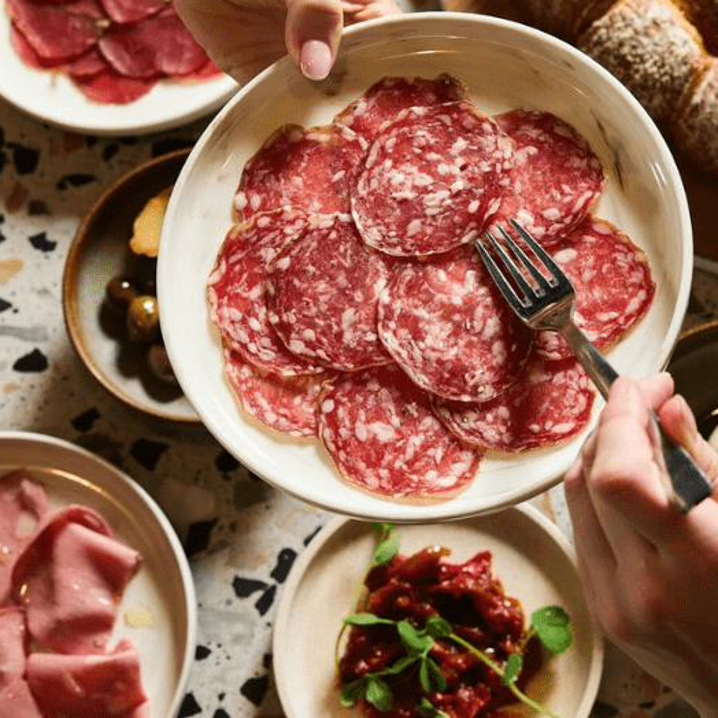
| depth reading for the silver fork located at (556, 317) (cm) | 60.2 |
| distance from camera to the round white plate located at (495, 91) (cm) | 64.6 |
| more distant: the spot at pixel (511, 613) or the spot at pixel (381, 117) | spot at pixel (511, 613) |
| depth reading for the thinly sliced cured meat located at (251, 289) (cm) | 64.3 |
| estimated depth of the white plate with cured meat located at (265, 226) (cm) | 63.5 |
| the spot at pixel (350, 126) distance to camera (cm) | 64.2 |
